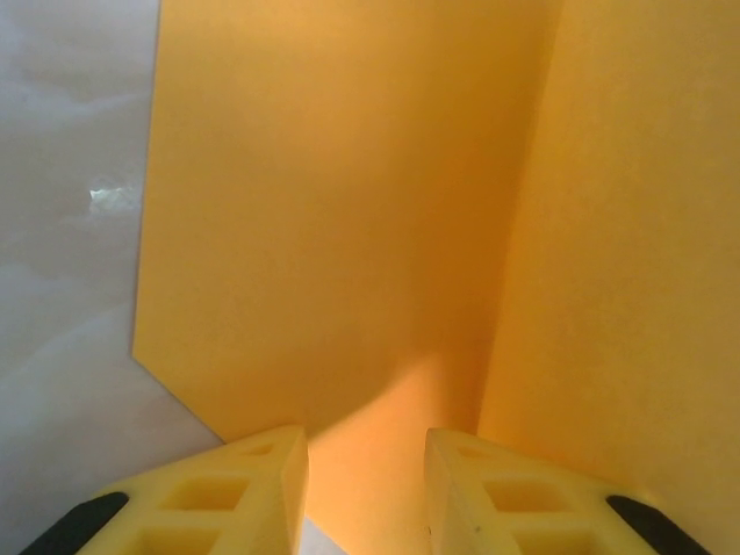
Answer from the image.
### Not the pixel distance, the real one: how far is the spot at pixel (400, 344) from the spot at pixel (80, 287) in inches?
Looks like 2.3 inches.

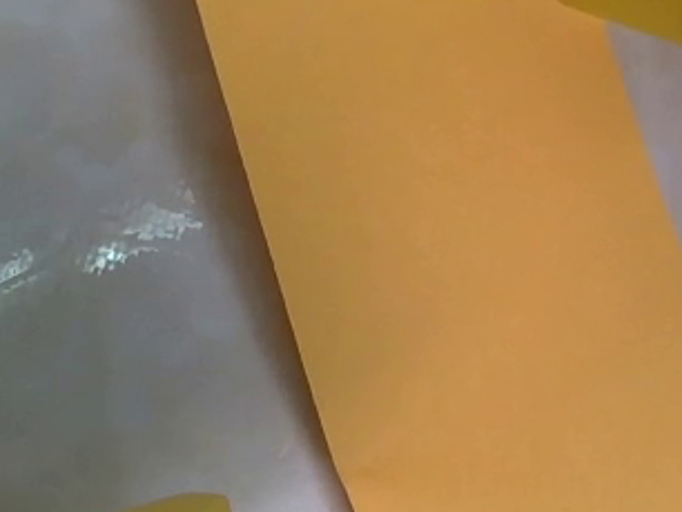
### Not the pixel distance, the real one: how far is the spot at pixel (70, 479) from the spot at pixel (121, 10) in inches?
Looks like 2.5 inches.

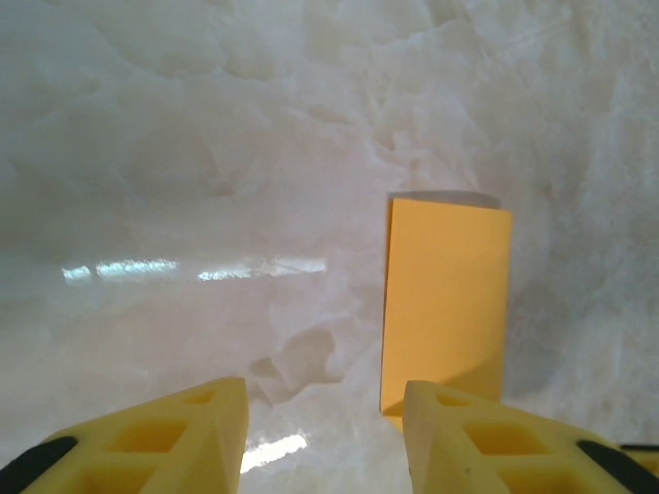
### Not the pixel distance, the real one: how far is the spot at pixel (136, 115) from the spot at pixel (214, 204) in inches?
Looks like 1.5 inches.

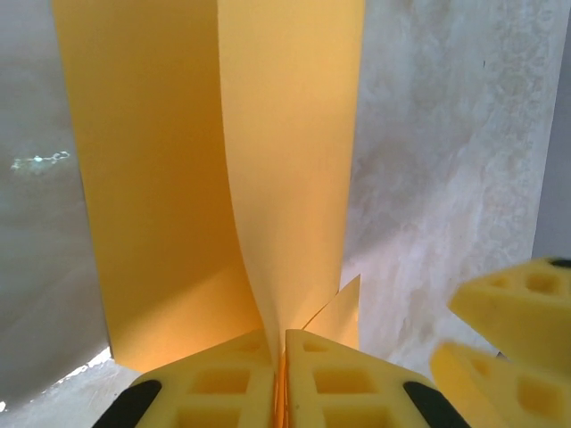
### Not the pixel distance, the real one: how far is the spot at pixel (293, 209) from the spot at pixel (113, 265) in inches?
Looks like 2.6 inches.

